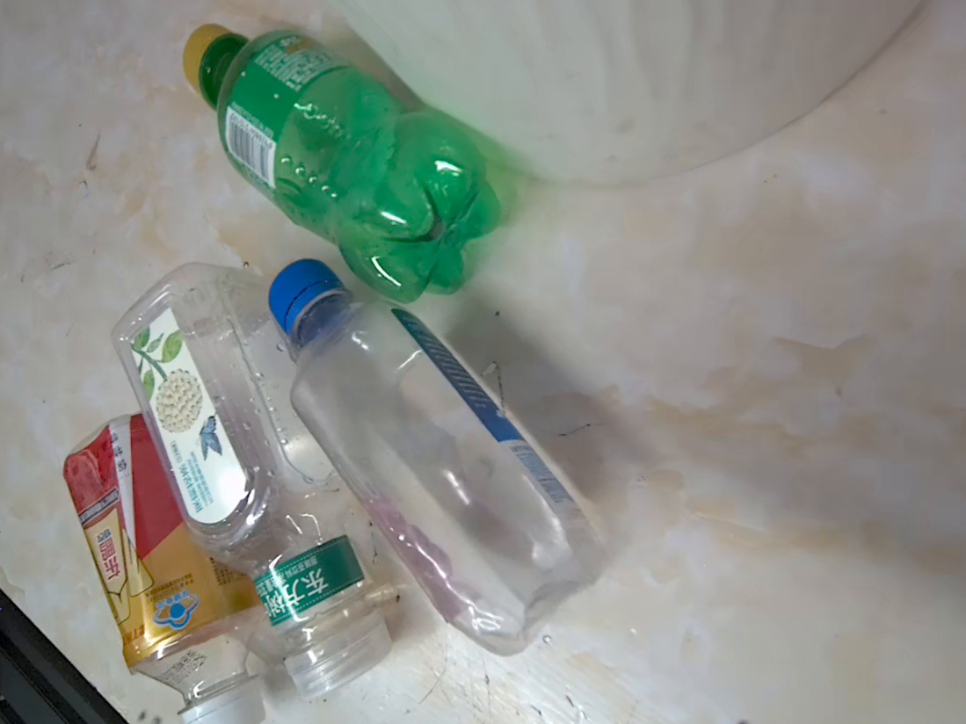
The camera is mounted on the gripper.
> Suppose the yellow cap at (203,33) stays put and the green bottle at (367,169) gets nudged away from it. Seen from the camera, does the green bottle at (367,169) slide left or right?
right
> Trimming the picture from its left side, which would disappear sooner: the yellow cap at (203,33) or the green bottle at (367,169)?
the yellow cap
